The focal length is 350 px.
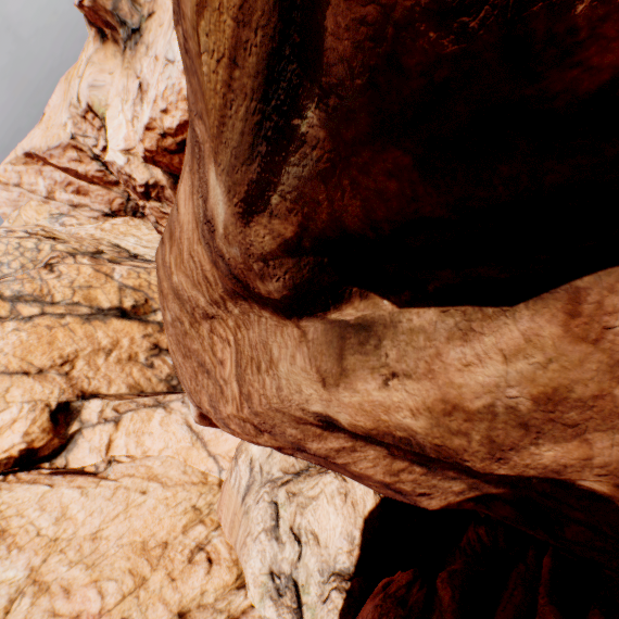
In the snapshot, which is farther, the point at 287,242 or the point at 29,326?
the point at 29,326

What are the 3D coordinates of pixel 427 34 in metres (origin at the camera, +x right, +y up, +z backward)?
(0.47, 1.09, -1.34)

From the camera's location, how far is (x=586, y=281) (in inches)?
103

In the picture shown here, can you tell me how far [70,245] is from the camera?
28063 millimetres

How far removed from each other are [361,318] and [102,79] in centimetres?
3895

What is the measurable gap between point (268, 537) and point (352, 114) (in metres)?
16.3

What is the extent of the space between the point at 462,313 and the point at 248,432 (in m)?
4.84

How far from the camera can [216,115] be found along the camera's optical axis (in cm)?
326

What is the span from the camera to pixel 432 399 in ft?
11.4

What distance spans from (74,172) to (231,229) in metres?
42.0

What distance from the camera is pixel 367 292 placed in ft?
13.0

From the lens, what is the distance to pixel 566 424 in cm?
293

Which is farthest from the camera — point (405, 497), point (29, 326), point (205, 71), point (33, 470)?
point (29, 326)

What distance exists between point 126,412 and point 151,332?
7.20 meters

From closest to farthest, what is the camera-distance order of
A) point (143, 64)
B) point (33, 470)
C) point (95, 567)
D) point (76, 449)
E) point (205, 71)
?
point (205, 71) → point (95, 567) → point (33, 470) → point (76, 449) → point (143, 64)

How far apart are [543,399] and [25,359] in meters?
26.9

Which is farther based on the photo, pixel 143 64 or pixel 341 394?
pixel 143 64

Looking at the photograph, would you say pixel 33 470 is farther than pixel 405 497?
Yes

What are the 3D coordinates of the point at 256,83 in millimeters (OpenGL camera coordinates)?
(-393, 1702, -2563)

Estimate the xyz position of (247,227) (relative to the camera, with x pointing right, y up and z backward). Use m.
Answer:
(-0.64, 0.85, -3.58)

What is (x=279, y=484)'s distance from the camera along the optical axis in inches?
629

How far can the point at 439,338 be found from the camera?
3357 millimetres

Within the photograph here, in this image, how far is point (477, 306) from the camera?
3.11 m
